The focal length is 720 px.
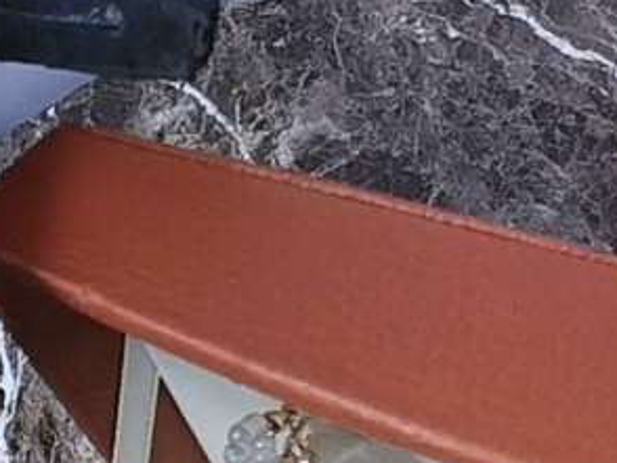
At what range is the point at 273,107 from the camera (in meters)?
0.398

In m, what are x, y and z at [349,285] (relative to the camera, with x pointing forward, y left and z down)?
(0.074, -0.004, 0.006)

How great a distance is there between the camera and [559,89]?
1.138 ft

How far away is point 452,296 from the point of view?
0.070 m

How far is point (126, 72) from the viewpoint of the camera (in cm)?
10.8

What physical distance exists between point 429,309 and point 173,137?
0.358 meters

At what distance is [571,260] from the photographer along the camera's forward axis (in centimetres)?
7.0

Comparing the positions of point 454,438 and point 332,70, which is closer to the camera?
point 454,438

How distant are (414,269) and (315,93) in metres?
0.330

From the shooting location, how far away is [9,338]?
368mm

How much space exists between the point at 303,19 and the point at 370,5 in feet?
0.140

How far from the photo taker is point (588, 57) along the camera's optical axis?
0.351m

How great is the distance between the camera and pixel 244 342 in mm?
72

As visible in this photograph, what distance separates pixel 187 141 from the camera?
0.406 meters

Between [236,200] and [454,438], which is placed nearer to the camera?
[454,438]

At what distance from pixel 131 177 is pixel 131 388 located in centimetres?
5.0

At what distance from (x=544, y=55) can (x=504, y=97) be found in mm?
35

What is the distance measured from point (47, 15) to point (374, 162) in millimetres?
261

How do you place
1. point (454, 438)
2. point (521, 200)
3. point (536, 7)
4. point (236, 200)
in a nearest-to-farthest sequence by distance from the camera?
1. point (454, 438)
2. point (236, 200)
3. point (521, 200)
4. point (536, 7)

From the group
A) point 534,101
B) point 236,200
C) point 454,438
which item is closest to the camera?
point 454,438

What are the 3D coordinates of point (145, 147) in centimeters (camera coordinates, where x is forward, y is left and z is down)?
(9.8, 2.3, -1.2)

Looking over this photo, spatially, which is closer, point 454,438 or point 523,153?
point 454,438

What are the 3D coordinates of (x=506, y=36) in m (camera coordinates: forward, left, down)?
(0.374, -0.110, -0.105)
